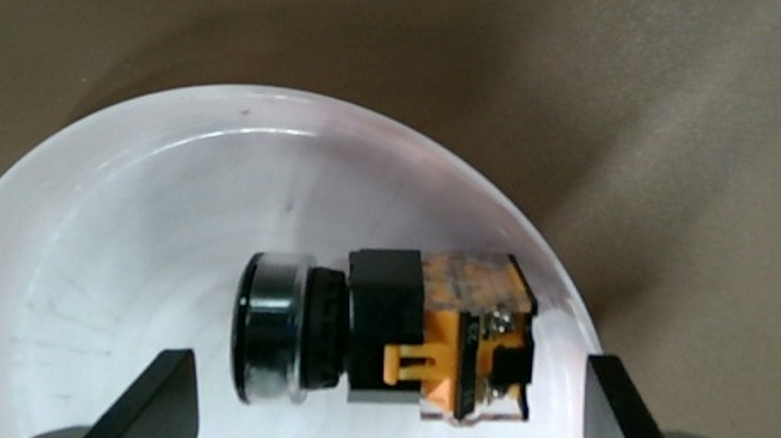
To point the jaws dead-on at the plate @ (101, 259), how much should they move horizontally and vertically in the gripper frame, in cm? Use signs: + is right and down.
-8.4, -2.1

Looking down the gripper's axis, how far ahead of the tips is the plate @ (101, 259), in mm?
22

